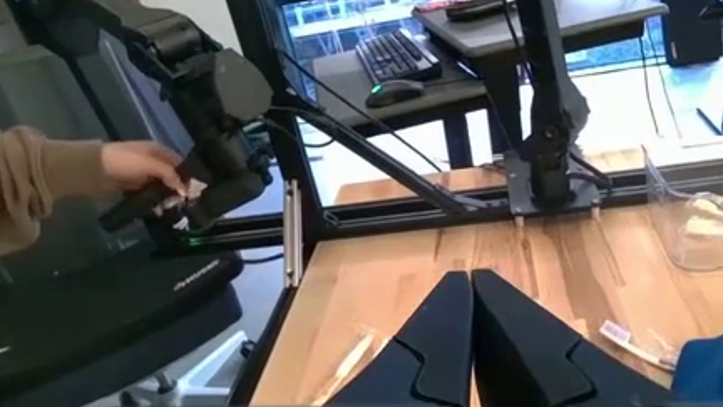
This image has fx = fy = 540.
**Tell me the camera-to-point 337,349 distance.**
62.8 cm

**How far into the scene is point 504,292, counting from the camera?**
9.1 cm

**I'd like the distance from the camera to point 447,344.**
7.2 cm

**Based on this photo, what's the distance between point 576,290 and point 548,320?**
58.3 cm

